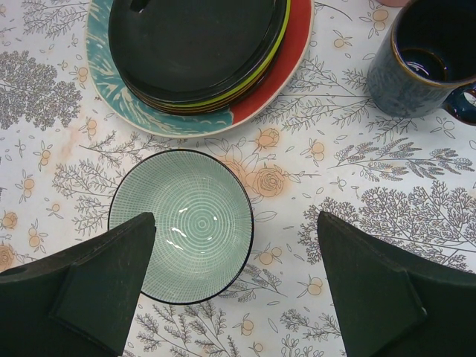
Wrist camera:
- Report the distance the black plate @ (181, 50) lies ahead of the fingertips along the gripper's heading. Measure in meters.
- Approximately 0.15 meters.
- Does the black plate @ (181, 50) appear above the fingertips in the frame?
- Yes.
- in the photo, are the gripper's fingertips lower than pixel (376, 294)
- No.
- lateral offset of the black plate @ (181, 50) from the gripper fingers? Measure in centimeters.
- Left by 5 centimeters.
